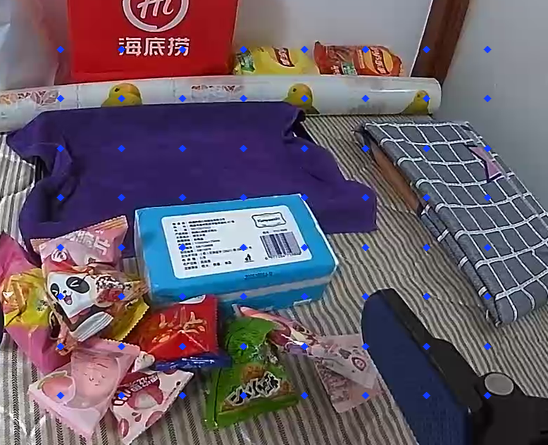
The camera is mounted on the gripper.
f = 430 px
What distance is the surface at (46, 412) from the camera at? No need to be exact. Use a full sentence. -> Relative to the camera, the surface at (46, 412) sits at a depth of 26 centimetres.
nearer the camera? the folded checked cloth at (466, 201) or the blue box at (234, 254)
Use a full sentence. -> In the comparison between the folded checked cloth at (466, 201) and the blue box at (234, 254), the closer to the camera is the blue box.
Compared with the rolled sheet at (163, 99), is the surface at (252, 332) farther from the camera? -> No
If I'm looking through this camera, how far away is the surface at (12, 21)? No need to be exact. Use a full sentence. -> The distance from the camera to the surface at (12, 21) is 40 centimetres.
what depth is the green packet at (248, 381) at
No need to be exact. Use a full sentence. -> The green packet at (248, 381) sits 30 centimetres from the camera.
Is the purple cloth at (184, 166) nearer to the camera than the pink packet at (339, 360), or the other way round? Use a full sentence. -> Out of the pink packet at (339, 360) and the purple cloth at (184, 166), closest to the camera is the pink packet.
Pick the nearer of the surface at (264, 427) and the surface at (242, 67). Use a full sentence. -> Of the surface at (264, 427) and the surface at (242, 67), the one in front from the camera's view is the surface at (264, 427).
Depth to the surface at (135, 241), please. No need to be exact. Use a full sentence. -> Measured from the camera, the surface at (135, 241) is 36 centimetres away.
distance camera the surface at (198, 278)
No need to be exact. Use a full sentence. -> Along the camera's viewing axis, the surface at (198, 278) is 32 centimetres out.
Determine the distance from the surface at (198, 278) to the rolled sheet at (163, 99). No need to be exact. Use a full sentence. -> The 3D distance between the surface at (198, 278) and the rolled sheet at (163, 99) comes to 30 centimetres.
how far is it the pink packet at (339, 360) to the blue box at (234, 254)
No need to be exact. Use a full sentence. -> A string stretched from the pink packet at (339, 360) to the blue box at (234, 254) would measure 12 centimetres.
